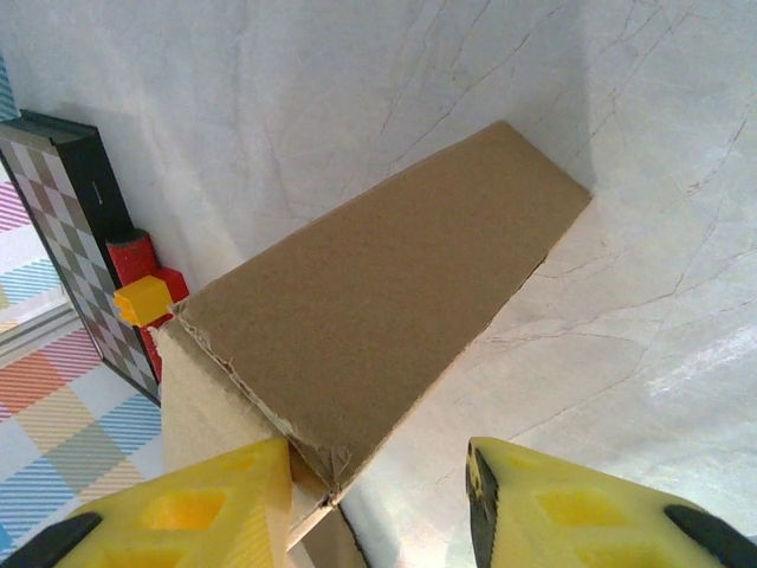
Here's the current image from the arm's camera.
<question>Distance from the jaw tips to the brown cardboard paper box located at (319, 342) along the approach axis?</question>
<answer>Around 19 mm forward.</answer>
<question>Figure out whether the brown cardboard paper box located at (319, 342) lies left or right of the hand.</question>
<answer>Should be left.</answer>
